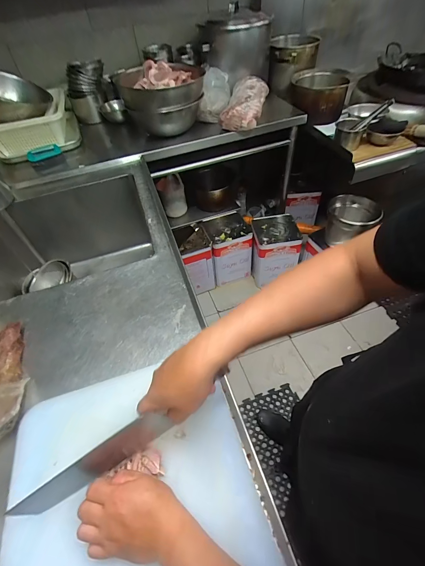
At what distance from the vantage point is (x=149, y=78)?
1.239 metres

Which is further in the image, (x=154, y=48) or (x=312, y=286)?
(x=154, y=48)

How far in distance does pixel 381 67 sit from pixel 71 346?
1901 millimetres

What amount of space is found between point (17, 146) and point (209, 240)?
976mm

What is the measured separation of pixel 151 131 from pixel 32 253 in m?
0.741

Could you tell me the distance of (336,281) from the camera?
32.8cm

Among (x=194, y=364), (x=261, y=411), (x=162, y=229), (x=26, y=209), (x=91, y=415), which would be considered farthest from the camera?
(x=261, y=411)

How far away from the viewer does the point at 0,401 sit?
480mm

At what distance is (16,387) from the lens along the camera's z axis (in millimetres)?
522

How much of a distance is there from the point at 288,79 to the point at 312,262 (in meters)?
1.646

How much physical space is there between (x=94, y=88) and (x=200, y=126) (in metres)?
0.590

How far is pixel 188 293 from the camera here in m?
0.668

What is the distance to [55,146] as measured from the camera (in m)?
1.180

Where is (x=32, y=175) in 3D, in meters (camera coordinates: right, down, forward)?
(-0.803, -0.477, 1.244)

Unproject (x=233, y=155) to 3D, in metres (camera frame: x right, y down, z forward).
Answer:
(0.099, -0.605, 1.319)

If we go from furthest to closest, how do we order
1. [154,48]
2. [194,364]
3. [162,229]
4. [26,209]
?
[154,48], [26,209], [162,229], [194,364]

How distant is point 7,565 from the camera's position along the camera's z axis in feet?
1.188

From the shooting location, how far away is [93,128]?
58.84 inches

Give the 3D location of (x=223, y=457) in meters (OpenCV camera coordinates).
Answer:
(0.017, 0.276, 0.442)

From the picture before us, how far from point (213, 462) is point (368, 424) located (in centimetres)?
28.0

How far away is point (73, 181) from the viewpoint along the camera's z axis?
3.695 feet

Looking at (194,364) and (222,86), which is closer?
(194,364)

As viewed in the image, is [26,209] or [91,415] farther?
[26,209]
